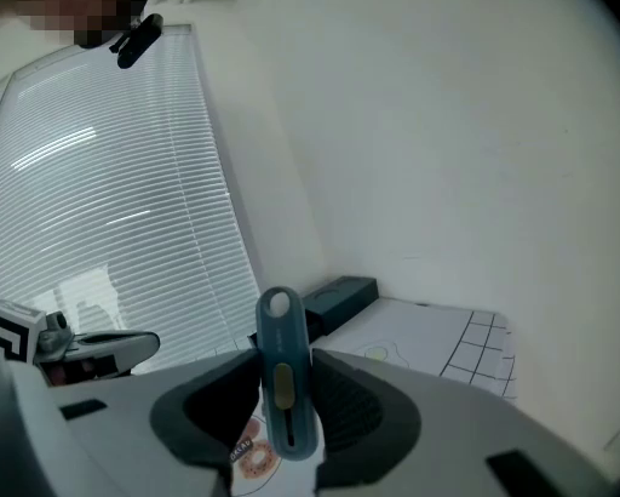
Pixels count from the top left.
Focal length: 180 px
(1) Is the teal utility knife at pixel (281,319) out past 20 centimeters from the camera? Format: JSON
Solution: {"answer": false}
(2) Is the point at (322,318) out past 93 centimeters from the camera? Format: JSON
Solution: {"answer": false}
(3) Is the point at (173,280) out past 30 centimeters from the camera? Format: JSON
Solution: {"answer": true}
